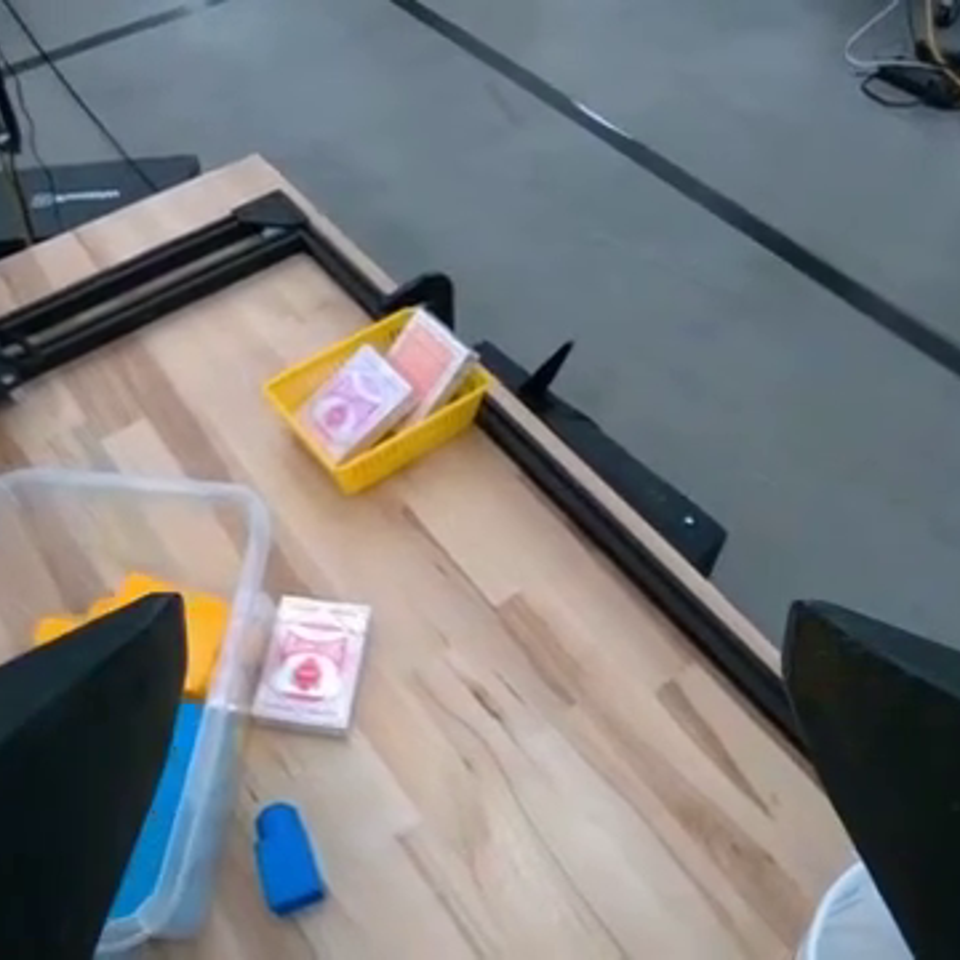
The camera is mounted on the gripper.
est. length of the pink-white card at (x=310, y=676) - 9.2 cm
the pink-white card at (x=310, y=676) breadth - 6.3 cm
